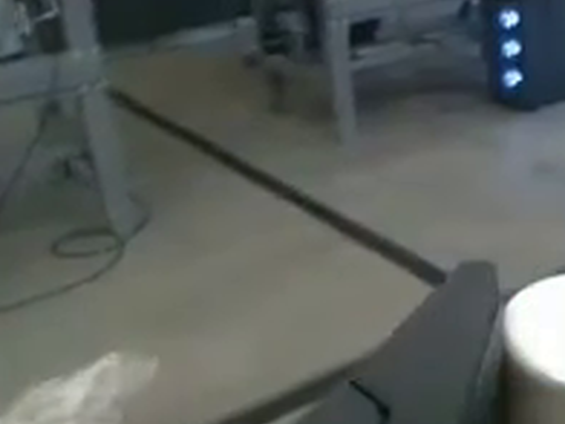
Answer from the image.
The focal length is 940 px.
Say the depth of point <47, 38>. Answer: Looks like 305 centimeters.
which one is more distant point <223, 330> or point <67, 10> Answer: Probably point <67, 10>.
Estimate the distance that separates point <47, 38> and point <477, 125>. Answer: It's about 152 centimeters.
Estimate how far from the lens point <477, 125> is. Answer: 352 centimeters or so.
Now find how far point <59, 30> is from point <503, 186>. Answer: They're about 144 centimeters apart.
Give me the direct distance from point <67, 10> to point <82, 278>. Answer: It comes to 77 centimeters.
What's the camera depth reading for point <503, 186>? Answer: Around 295 centimeters.
